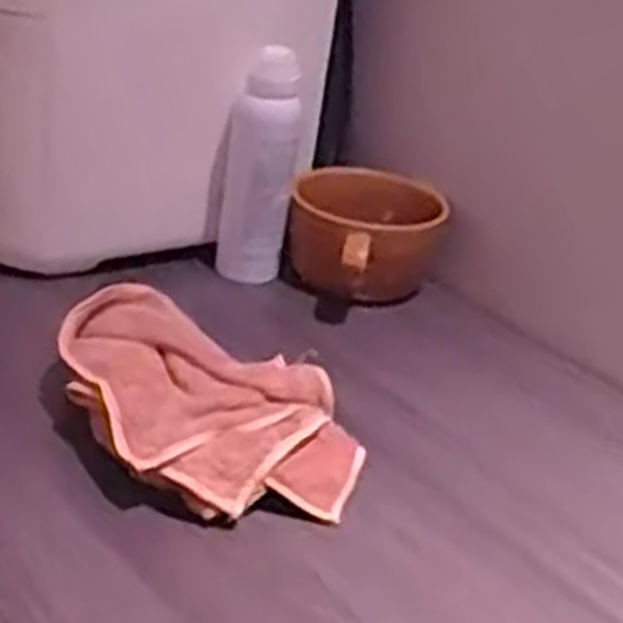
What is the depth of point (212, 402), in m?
0.57
